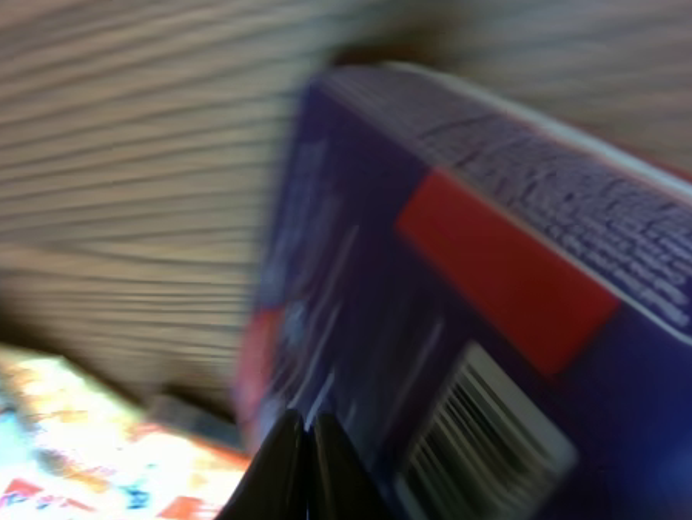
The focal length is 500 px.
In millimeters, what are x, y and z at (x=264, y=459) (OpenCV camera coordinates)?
(-12, 29, 72)

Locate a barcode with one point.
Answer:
(486, 418)

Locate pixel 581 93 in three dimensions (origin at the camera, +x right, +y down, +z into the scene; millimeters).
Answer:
(69, -49, 151)

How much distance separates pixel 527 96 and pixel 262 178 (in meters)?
0.09

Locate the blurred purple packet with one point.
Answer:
[557, 256]

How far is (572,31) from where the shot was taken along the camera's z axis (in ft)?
0.47

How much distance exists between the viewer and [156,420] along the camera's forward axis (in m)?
0.20

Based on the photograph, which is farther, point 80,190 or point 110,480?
point 110,480

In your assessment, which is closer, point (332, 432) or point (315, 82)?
point (332, 432)

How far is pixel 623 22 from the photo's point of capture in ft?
0.46

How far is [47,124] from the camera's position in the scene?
0.563ft

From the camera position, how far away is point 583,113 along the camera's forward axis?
0.15 meters

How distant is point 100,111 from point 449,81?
11.8 cm

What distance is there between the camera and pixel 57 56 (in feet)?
0.53

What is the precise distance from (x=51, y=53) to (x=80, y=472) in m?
0.18

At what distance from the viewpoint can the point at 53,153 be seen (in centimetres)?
17.7

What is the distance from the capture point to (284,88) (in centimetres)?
15.8

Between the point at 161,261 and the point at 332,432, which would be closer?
the point at 332,432

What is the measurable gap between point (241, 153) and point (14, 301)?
5.24 inches
